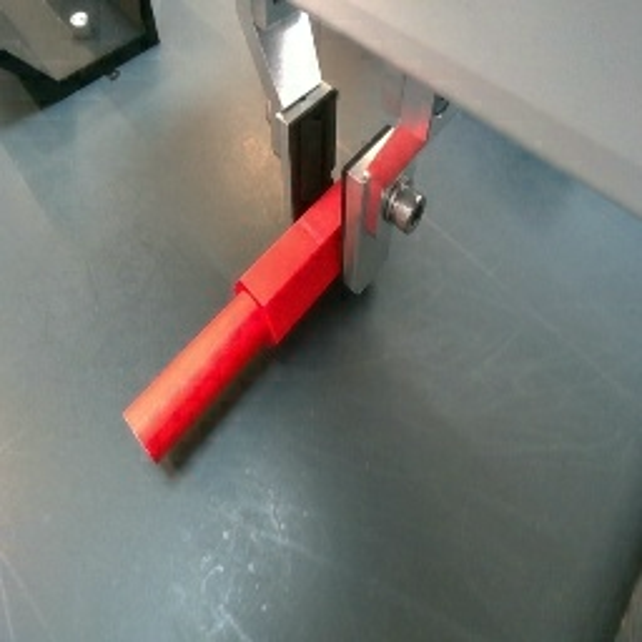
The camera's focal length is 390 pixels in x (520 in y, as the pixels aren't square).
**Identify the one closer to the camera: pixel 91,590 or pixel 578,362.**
pixel 91,590

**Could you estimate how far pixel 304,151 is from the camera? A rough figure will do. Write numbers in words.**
fourteen centimetres

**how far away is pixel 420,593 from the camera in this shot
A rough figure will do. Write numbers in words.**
eleven centimetres

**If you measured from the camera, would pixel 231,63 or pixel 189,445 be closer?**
pixel 189,445

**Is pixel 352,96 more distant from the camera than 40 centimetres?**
no

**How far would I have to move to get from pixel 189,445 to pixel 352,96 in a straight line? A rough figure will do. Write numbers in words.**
fifteen centimetres

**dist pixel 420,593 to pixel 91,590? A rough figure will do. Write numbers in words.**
nine centimetres

